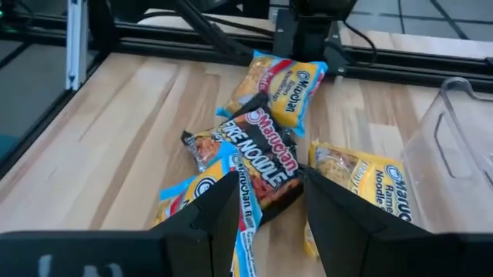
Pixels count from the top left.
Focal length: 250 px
> my fingertips and the black-red packet located at (x=262, y=161): how far apart? Answer in a sentence.
The Euclidean distance from the gripper fingertips to the black-red packet located at (x=262, y=161) is 6.1 inches.
